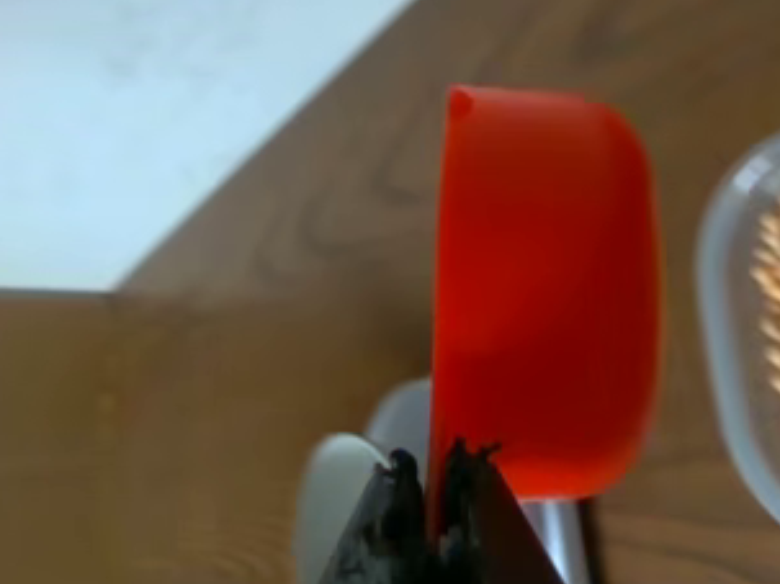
Measured across, the red scoop comes to 3 centimeters.
The longest visible dimension of the red scoop is 6 centimeters.
In camera coordinates, the red scoop has a depth of 11 centimeters.
